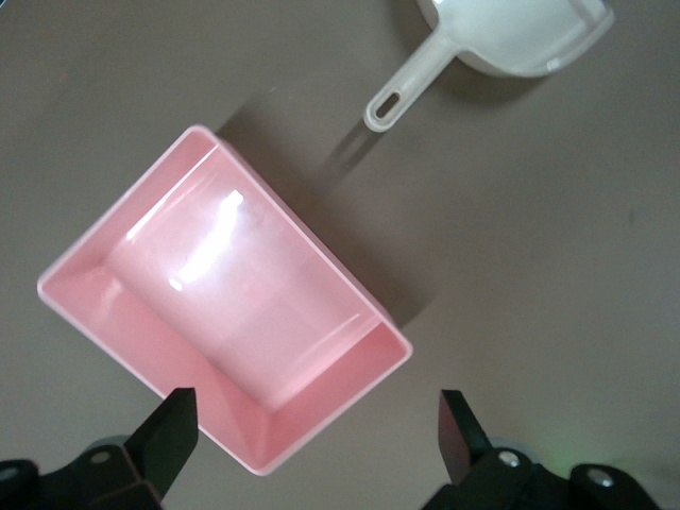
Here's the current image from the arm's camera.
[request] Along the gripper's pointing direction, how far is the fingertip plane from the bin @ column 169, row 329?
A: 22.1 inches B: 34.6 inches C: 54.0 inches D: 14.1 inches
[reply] D: 14.1 inches
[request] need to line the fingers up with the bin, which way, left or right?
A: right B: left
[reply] B: left
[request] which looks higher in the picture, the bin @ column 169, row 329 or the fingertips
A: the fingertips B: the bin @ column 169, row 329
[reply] B: the bin @ column 169, row 329
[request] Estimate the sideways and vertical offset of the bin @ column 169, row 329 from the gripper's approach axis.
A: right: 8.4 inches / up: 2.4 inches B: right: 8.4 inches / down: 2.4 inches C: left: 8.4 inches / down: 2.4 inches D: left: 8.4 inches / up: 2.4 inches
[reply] C: left: 8.4 inches / down: 2.4 inches
